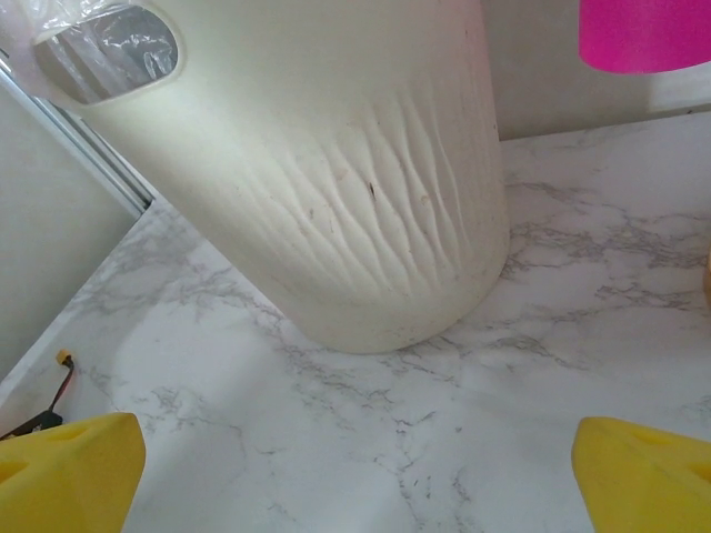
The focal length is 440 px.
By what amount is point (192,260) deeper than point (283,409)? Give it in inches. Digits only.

8.3

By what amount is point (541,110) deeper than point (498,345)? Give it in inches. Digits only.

4.9

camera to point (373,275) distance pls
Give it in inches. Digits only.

10.6

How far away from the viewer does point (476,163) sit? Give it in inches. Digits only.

10.2

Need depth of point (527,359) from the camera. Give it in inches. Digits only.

11.6

